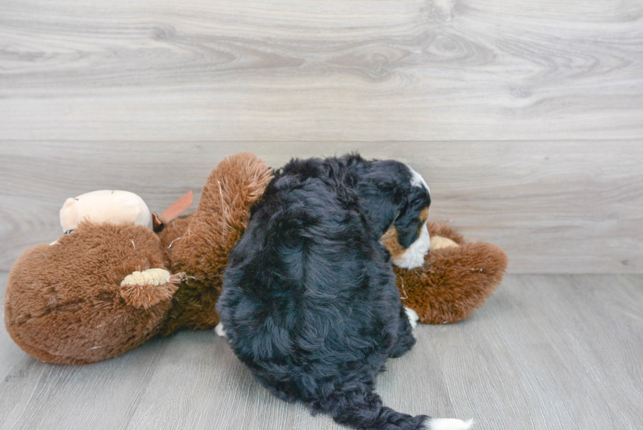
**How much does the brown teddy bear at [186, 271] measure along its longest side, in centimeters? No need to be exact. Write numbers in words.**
sixty centimetres

